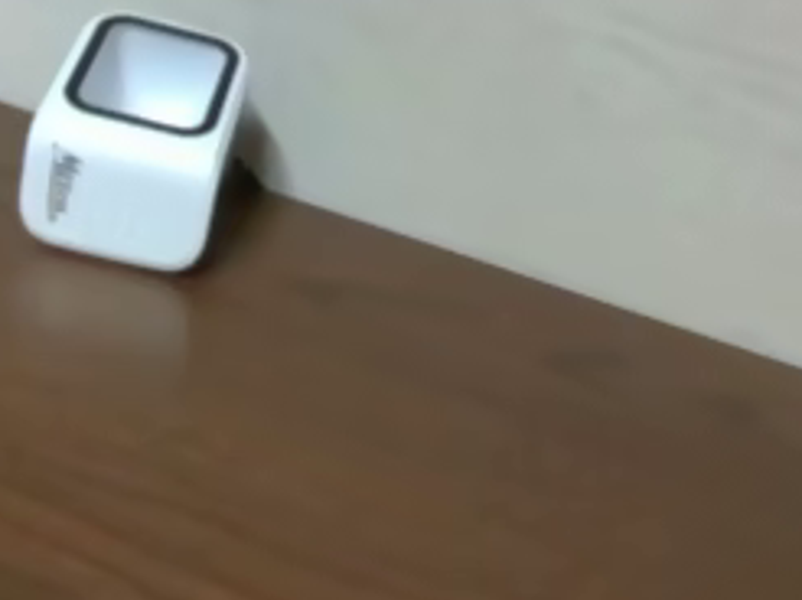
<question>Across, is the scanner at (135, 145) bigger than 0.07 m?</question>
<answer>yes</answer>
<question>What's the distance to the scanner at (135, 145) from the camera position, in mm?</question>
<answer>approximately 480 mm</answer>
